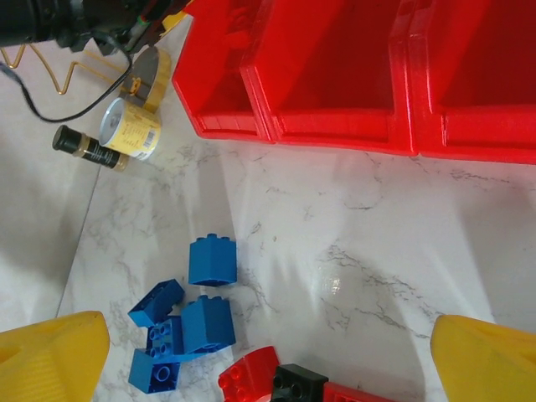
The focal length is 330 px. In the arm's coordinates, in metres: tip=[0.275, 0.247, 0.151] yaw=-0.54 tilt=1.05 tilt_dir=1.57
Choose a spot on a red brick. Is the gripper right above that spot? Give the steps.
Red brick: pixel (249, 377)
Going straight down, the gripper lands at: (432, 338)
Offset right in the image ≈ -0.125 m
Offset up in the image ≈ -0.025 m
Image right, in the arm's axes = (cos(yaw), sin(yaw)) = (cos(-0.54), sin(-0.54)) = (0.858, -0.514)
Image up, in the arm's axes = (-sin(yaw), cos(yaw)) = (0.514, 0.858)
Move = offset right · image right + offset up · image up = -0.125 · (0.858, -0.514) + (-0.025) · (0.514, 0.858) = (-0.120, 0.043) m
Target = tip + move = (0.275, 0.247) + (-0.120, 0.043) = (0.155, 0.290) m
Length of the move = √((-0.120)² + 0.043²) = 0.127 m
Lined up (within 0.02 m)? 0.127 ≥ 0.02, so no
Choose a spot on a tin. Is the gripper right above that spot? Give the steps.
Tin: pixel (132, 126)
Going straight down, the gripper lands at: (432, 338)
Offset right in the image ≈ -0.333 m
Offset up in the image ≈ 0.281 m
Image right, in the arm's axes = (cos(yaw), sin(yaw)) = (cos(-0.54), sin(-0.54)) = (0.858, -0.514)
Image up, in the arm's axes = (-sin(yaw), cos(yaw)) = (0.514, 0.858)
Move = offset right · image right + offset up · image up = -0.333 · (0.858, -0.514) + 0.281 · (0.514, 0.858) = (-0.141, 0.412) m
Target = tip + move = (0.275, 0.247) + (-0.141, 0.412) = (0.134, 0.659) m
Length of the move = √((-0.141)² + 0.412²) = 0.435 m
Lined up (within 0.02 m)? 0.435 ≥ 0.02, so no
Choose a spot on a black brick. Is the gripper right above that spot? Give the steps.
Black brick: pixel (298, 387)
Going straight down, the gripper lands at: (432, 338)
Offset right in the image ≈ -0.080 m
Offset up in the image ≈ -0.028 m
Image right, in the arm's axes = (cos(yaw), sin(yaw)) = (cos(-0.54), sin(-0.54)) = (0.858, -0.514)
Image up, in the arm's axes = (-sin(yaw), cos(yaw)) = (0.514, 0.858)
Move = offset right · image right + offset up · image up = -0.080 · (0.858, -0.514) + (-0.028) · (0.514, 0.858) = (-0.083, 0.017) m
Target = tip + move = (0.275, 0.247) + (-0.083, 0.017) = (0.192, 0.264) m
Length of the move = √((-0.083)² + 0.017²) = 0.085 m
Lined up (within 0.02 m)? 0.085 ≥ 0.02, so no
